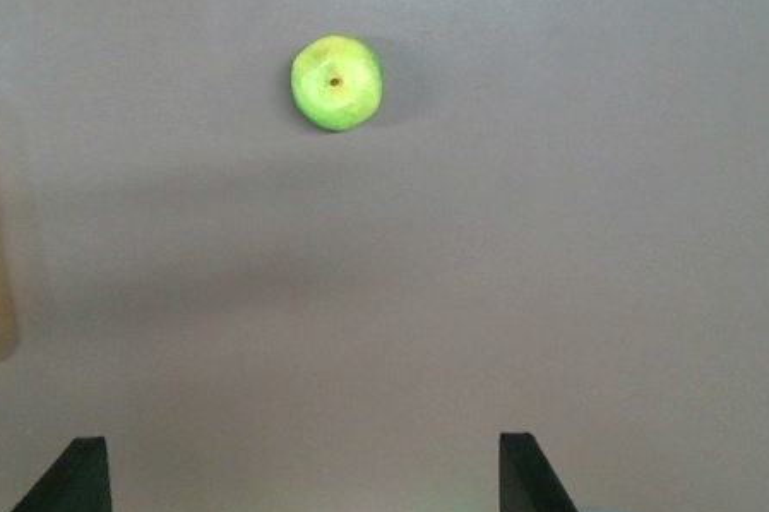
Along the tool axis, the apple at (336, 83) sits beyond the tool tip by 0.400 meters.
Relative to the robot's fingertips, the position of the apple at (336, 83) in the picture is higher.
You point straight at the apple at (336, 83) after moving 0.005 meters to the right and 0.116 meters up.
